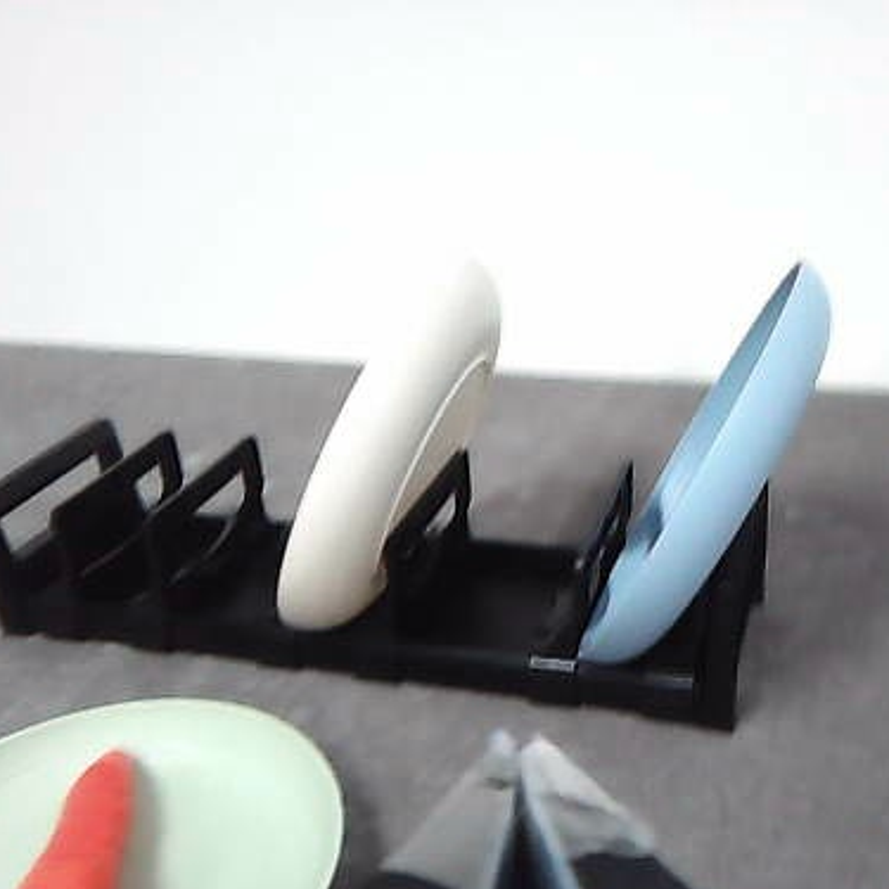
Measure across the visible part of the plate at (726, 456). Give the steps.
True size ≈ 17.9 cm
Edge pixels: (606, 662), (824, 287)
Size in the image = √((824 - 606)² + (662 - 287)²) = 434 px
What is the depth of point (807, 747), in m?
0.462
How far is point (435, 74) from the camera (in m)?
0.766
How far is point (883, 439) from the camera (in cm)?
70.5
